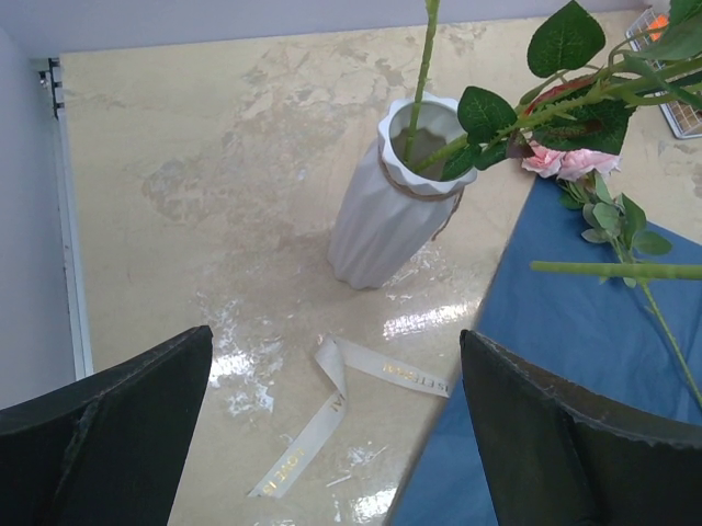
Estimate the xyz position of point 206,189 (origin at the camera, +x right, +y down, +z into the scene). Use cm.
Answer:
(-17.1, -8.8, 48.3)

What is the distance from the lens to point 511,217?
542mm

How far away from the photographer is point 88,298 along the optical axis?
42.8cm

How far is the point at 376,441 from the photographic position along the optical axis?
1.433 ft

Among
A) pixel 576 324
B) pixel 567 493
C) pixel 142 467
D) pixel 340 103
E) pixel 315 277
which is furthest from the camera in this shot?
pixel 340 103

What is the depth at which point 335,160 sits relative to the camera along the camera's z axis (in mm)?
521

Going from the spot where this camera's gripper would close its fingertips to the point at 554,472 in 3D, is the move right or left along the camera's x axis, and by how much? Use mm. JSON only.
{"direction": "right", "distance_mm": 45}

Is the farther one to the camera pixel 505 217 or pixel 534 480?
pixel 505 217

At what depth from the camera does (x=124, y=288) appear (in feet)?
1.43

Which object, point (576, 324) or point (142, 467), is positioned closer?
point (142, 467)

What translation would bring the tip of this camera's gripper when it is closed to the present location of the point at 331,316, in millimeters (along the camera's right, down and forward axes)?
(-20, 30, 318)

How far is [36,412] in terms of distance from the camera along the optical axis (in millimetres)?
76

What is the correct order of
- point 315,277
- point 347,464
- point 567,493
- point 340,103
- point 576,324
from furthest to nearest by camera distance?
1. point 340,103
2. point 576,324
3. point 315,277
4. point 347,464
5. point 567,493

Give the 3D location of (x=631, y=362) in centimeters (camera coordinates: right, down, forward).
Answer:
(33.1, 11.6, 51.2)

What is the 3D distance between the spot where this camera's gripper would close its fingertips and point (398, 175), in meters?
0.14

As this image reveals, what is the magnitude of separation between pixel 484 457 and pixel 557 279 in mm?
458

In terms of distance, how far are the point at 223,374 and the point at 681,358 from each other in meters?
0.54

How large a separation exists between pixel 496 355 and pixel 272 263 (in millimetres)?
382

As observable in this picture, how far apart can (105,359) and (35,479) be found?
0.41 metres

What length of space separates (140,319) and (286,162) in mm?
237

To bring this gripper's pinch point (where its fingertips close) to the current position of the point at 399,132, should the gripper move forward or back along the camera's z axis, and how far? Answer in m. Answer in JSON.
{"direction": "forward", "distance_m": 0.142}

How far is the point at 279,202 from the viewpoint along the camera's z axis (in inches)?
19.41

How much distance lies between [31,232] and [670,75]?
1.720 ft

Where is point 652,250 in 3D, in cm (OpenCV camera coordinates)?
(34.9, -1.9, 50.1)

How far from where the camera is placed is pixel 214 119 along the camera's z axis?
20.05 inches

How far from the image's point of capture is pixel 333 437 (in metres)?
0.43

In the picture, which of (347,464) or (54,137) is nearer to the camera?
(347,464)
